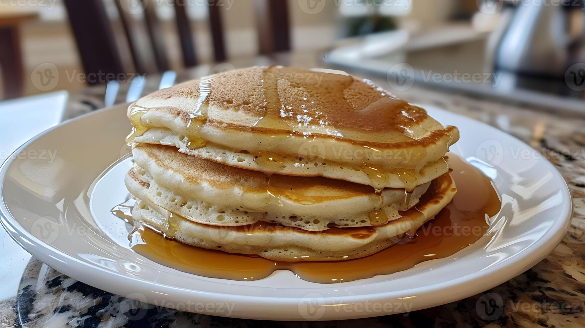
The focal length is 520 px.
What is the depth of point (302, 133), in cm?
21.0
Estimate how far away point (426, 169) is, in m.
0.228
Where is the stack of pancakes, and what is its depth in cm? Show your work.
Position in the image: (287, 164)
Opposite edges: (132, 155), (446, 171)
Span in pixels = √((446 - 132)² + (171 - 155)²) = 314 px
True span ≈ 13.1 cm
Distance = focal length × true span / span in pixels = 520 × 13.1 / 314 = 21.7 cm
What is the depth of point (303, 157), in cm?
21.1
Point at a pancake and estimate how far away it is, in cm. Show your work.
Position in the image: (296, 127)
Opposite edges: (130, 106), (456, 141)
Span in pixels = √((456 - 130)² + (141 - 106)²) = 328 px
True span ≈ 14.0 cm
Distance = focal length × true span / span in pixels = 520 × 14.0 / 328 = 22.2 cm
